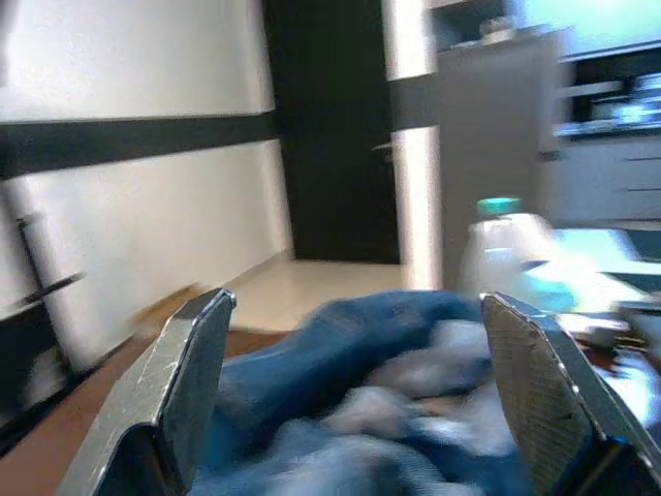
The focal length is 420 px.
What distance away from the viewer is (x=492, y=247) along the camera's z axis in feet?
1.645

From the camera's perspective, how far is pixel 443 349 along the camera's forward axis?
282 mm

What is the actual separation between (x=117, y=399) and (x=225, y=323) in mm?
36

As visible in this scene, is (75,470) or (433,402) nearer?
(75,470)

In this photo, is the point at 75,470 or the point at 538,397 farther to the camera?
the point at 538,397

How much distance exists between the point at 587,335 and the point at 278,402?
54.5cm

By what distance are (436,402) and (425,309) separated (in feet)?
0.223

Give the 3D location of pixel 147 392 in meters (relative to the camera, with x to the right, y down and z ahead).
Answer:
(-0.032, 0.025, 0.070)

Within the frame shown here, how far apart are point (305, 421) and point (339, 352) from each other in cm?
5.1

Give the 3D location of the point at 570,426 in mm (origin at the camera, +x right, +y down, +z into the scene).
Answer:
(40, 31, 72)

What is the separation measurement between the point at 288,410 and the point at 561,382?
0.236 metres

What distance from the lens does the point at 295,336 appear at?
320 mm

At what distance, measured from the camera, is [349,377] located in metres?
0.301

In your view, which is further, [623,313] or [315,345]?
[623,313]

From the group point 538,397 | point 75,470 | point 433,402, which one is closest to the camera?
point 75,470

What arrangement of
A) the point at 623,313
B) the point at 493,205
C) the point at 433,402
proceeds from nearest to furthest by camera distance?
the point at 433,402
the point at 493,205
the point at 623,313

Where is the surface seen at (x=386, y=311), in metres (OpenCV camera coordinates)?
(0.038, 0.049, 0.314)

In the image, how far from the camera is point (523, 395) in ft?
0.292

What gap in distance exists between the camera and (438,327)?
0.987 feet

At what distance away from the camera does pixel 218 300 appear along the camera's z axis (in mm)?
101

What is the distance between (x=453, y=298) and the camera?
0.310m

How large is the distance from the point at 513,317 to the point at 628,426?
34mm

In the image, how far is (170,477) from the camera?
7.2 centimetres
